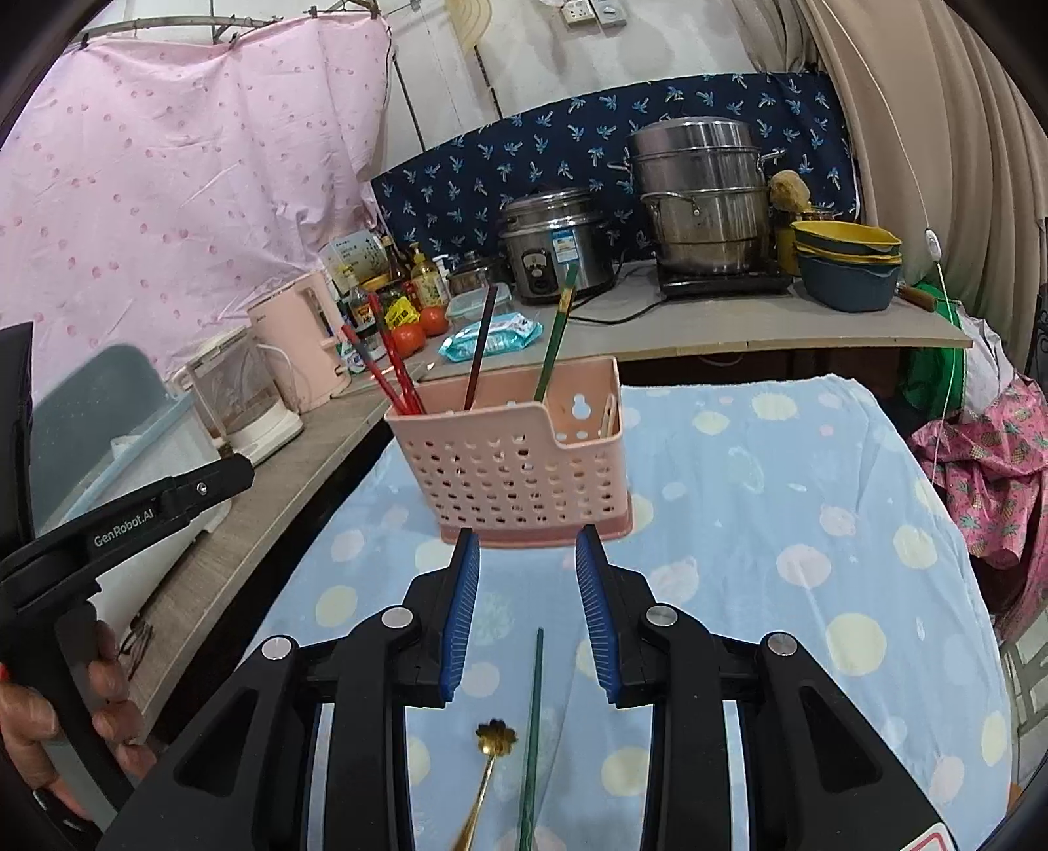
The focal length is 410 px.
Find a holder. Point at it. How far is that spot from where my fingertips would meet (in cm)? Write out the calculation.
Where the fingertips would meet: pixel (530, 551), depth ≈ 12.9 cm
Holder: pixel (517, 464), depth ≈ 31.5 cm
Forward = object depth − fingertip depth = 31.5 − 12.9 = 18.6 cm
Right of the fingertips ≈ -0.8 cm
Down from the fingertips ≈ -1.8 cm
Total distance = √(forward² + right² + down²) = √(18.6² + (-0.8)² + (-1.8)²) = 18.7 cm
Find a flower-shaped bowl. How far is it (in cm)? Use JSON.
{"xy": [492, 752], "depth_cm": 21.2}
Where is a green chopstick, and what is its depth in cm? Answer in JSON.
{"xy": [534, 732], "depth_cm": 22.1}
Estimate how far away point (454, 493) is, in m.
0.350
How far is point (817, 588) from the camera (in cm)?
23.8
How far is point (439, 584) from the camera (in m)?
0.092
